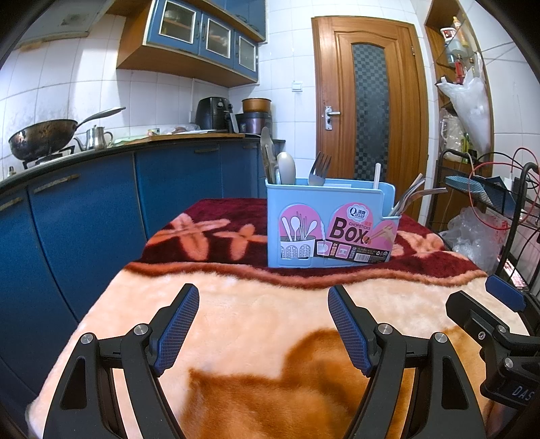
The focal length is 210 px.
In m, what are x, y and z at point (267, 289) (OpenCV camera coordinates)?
(0.002, 0.063, 0.221)

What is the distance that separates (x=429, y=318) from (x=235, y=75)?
5.515 ft

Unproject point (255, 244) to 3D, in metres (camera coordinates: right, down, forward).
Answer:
(-0.016, 0.021, 0.323)

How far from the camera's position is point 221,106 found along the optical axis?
3.630ft

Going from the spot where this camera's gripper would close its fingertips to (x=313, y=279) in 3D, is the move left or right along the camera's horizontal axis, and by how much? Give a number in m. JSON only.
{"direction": "right", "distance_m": 0.056}

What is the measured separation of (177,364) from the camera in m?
0.13

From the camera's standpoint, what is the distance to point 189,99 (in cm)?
121.1

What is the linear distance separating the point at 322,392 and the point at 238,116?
1.59 meters

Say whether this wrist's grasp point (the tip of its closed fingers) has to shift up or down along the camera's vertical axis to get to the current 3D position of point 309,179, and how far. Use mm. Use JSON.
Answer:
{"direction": "up", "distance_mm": 107}

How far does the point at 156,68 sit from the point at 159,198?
914mm

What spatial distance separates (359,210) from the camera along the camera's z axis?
23.5 centimetres

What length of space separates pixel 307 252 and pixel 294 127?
148.8 cm

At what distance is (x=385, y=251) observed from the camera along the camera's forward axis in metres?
0.26

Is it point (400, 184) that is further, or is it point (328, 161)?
point (400, 184)

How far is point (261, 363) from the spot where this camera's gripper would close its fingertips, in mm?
68

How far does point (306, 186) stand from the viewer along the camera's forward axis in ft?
0.74

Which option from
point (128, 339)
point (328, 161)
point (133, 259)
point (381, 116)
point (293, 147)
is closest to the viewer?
point (128, 339)

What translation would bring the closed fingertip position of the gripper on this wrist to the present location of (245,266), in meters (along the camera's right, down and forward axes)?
(-0.025, 0.010, 0.133)

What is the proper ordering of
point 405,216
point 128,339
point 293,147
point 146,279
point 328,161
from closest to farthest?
point 128,339 < point 146,279 < point 328,161 < point 405,216 < point 293,147

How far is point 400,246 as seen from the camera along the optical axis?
0.32 meters

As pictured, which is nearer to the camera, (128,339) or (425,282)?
(128,339)

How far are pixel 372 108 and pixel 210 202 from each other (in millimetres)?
1329

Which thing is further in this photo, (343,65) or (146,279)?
(343,65)

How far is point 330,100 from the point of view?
3.940 ft

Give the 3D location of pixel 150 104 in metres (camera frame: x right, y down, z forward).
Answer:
(-0.703, -0.776, 0.961)

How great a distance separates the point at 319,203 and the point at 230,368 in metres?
0.19

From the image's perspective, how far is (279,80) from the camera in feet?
4.46
